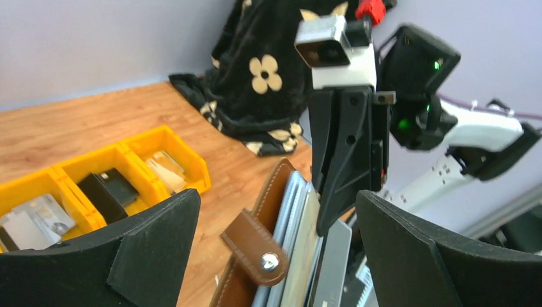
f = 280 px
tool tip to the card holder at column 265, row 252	3 centimetres
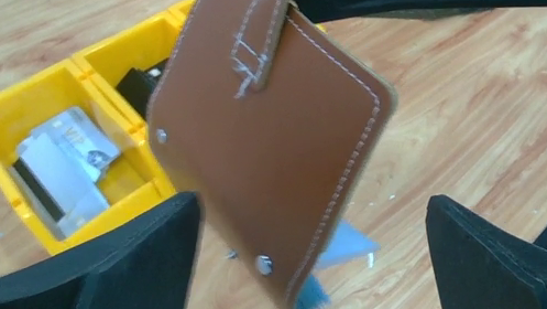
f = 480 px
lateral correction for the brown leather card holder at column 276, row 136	left by 1 centimetre
